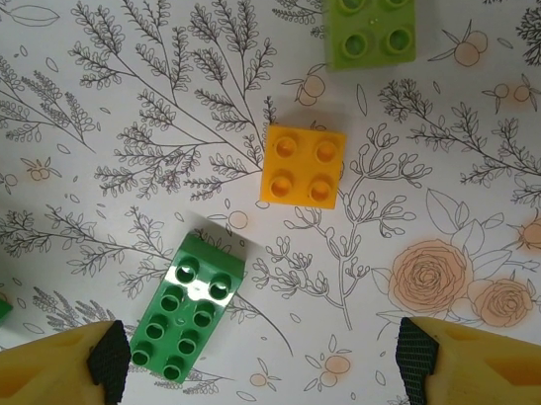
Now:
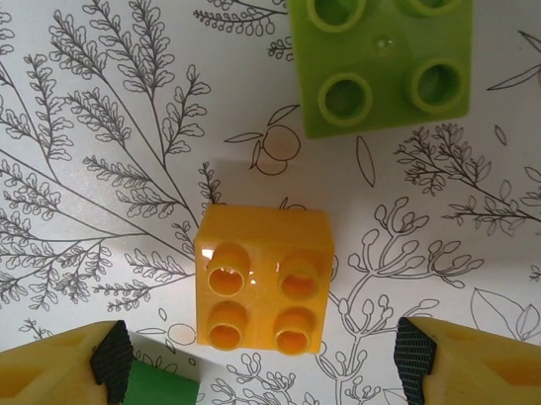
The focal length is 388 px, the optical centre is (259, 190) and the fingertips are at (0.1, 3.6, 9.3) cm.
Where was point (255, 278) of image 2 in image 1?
[300, 152]
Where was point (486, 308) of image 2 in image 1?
[435, 203]
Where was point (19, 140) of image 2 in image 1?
[157, 77]
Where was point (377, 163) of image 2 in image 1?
[368, 101]
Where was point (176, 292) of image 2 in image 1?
[238, 186]
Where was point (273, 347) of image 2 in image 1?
[308, 200]
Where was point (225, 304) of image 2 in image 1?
[281, 171]
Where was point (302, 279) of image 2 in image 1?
[328, 153]
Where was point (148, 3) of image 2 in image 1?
[248, 3]
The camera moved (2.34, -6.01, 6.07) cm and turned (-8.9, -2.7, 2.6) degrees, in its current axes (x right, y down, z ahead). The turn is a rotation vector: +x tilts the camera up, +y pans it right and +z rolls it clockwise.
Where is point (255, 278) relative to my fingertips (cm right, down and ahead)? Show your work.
Same point in image 1: (300, 152)
Lens distortion: small
Corrected for the turn = (300, 152) rotated by (8.9, 2.7, -2.6) degrees = (317, 87)
Shift in y = 87 - 278 = -191 px
Pixels from centre = 87 - 190 = -103 px
Depth = (focal length * move down - pixels from centre * move ahead) / shift = (388 * (-6.01) - (-103) * 6.07) / (-191) = (-2331.88 - (-625.21)) / (-191) = -1706.67 / (-191) = 8.9 cm
Right of the camera = (x - centre x) * depth / focal length = (255 - 259) * 8.9 / 388 = -0.1 cm
Down from the camera = (y - centre y) * depth / focal length = (278 - 190) * 8.9 / 388 = 2.0 cm
Offset = (right, down, depth) - fingertips = (-0.1, 2.0, 8.9) - (0.1, 3.6, 9.3) = (-0.2, -1.6, -0.4) cm
Between the fingers? maybe
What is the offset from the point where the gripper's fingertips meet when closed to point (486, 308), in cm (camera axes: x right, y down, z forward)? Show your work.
Same point in image 1: (435, 203)
Lens distortion: small
Corrected for the turn = (435, 203) rotated by (8.9, 2.7, -2.6) degrees = (458, 133)
Shift in y = 133 - 308 = -175 px
Pixels from centre = 133 - 190 = -57 px
Depth = (focal length * move down - pixels from centre * move ahead) / shift = (388 * (-6.01) - (-57) * 6.07) / (-175) = (-2331.88 - (-345.99)) / (-175) = -1985.89 / (-175) = 11.3 cm
Right of the camera = (x - centre x) * depth / focal length = (486 - 259) * 11.3 / 388 = 6.6 cm
Down from the camera = (y - centre y) * depth / focal length = (308 - 190) * 11.3 / 388 = 3.4 cm
Offset = (right, down, depth) - fingertips = (6.6, 3.4, 11.3) - (0.1, 3.6, 9.3) = (6.5, -0.2, 2.0) cm
Between the fingers? no
